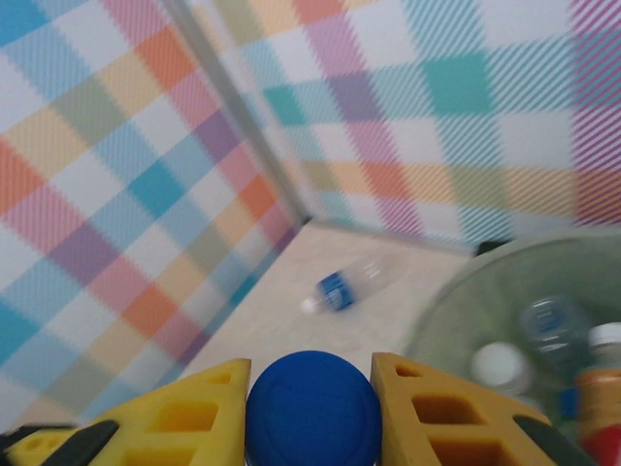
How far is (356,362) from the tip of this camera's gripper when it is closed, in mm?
562

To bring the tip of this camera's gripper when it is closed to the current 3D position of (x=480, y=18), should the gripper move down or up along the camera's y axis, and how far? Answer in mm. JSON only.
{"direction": "up", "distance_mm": 282}

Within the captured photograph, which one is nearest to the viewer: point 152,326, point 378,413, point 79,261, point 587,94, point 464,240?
point 378,413

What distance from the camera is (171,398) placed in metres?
0.070

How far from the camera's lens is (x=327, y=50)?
593mm

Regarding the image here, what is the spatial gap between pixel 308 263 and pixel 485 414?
2.577 ft

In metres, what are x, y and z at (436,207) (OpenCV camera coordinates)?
(0.240, -0.050, 0.702)

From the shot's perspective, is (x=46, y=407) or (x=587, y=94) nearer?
(x=587, y=94)

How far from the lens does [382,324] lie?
65.2 centimetres

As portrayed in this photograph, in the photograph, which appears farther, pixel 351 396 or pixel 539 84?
pixel 539 84

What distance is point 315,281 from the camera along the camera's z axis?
79.8cm

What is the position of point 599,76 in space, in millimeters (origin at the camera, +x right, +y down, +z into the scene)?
(314, -169, 404)

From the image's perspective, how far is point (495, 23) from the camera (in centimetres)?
42.7

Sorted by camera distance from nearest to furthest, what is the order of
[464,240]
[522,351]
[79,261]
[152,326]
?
[522,351] < [79,261] < [464,240] < [152,326]

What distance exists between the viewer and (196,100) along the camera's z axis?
76.7 cm

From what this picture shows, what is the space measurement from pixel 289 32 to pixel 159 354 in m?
0.672

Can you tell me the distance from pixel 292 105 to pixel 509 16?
408 millimetres

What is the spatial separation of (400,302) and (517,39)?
0.424m

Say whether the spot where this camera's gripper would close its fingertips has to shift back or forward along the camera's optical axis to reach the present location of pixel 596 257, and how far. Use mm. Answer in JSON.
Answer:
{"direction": "forward", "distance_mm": 198}

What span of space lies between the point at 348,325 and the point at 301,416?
621 millimetres

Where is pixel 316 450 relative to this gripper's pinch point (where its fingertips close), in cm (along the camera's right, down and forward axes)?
(0.1, 0.7, -1.9)

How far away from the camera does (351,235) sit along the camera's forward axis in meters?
0.856

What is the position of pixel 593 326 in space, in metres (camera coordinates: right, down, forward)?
(0.238, 0.077, 0.313)

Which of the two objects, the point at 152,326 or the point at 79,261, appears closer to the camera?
the point at 79,261

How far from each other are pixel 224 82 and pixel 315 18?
11.25 inches

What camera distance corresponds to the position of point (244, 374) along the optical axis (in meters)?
0.084

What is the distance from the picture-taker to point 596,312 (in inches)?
12.18
